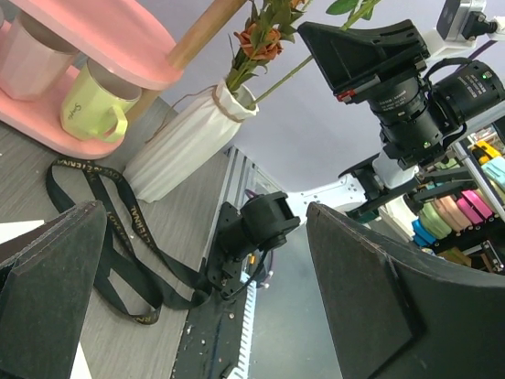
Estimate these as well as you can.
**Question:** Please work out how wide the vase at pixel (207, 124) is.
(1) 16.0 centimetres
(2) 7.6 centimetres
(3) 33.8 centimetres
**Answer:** 2

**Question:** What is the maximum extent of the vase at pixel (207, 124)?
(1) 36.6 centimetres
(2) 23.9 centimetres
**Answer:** 2

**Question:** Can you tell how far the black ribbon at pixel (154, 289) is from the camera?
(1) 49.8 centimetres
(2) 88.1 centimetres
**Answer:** 1

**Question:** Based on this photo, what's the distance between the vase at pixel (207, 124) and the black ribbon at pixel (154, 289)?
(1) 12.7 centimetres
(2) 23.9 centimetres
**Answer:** 2

